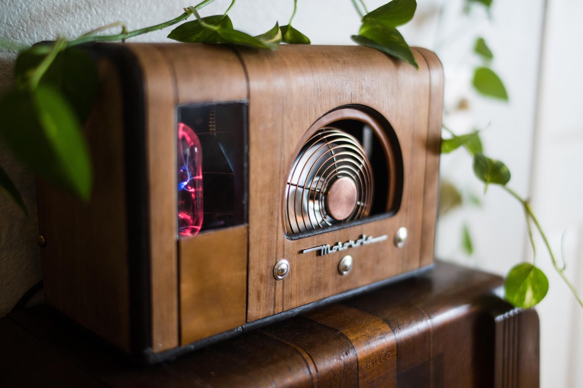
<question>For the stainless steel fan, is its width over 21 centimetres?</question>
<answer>no</answer>
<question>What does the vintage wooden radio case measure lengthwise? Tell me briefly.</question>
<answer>34.7 centimetres, roughly.</answer>
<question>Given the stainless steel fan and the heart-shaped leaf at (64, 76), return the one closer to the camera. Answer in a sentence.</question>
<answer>The heart-shaped leaf sits closer.</answer>
